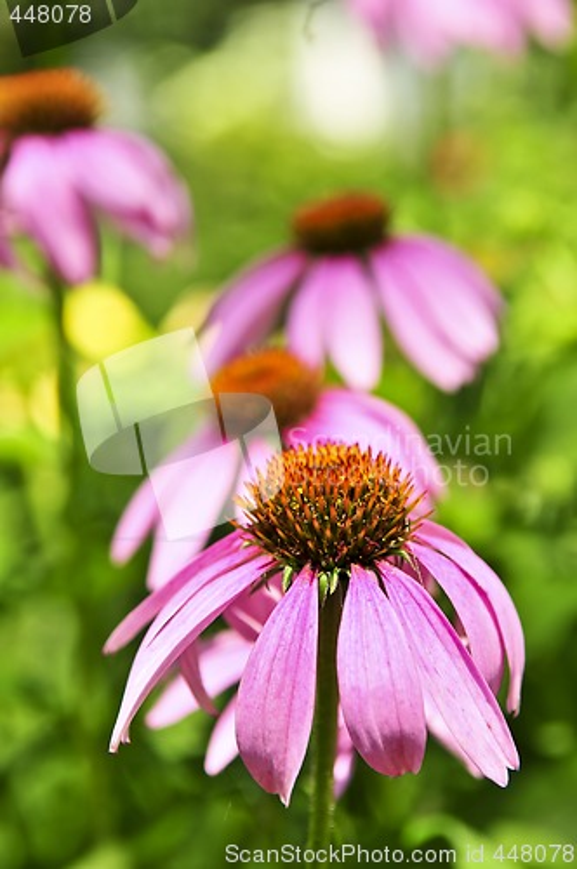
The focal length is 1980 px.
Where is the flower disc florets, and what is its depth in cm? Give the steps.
Location: (331, 508)
Edges: (244, 510), (414, 506)
Span in the image = sqrt((414 - 244)^2 + (510 - 506)^2) = 170 px
Physical span ≈ 3.4 cm
Distance = focal length * physical span / span in the image = 1980 * 3.4 / 170 = 39.6 cm
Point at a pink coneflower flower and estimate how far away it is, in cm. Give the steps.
Location: (365, 614)
Edges: (185, 569), (518, 683)
Span in the image = sqrt((518 - 185)^2 + (683 - 569)^2) = 352 px
Physical span ≈ 6.5 cm
Distance = focal length * physical span / span in the image = 1980 * 6.5 / 352 = 36.6 cm
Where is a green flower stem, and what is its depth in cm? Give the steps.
Location: (325, 725)
Edges: (318, 847), (336, 590)
Span in the image = sqrt((336 - 318)^2 + (847 - 590)^2) = 258 px
Physical span ≈ 4.9 cm
Distance = focal length * physical span / span in the image = 1980 * 4.9 / 258 = 37.6 cm
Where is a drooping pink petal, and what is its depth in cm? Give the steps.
Location: (280, 690)
Edges: (265, 789), (305, 569)
Span in the image = sqrt((305 - 265)^2 + (789 - 569)^2) = 224 px
Physical span ≈ 4.0 cm
Distance = focal length * physical span / span in the image = 1980 * 4.0 / 224 = 35.4 cm
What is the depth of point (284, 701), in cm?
35.1
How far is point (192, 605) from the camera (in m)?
0.37
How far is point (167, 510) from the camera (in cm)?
49.9
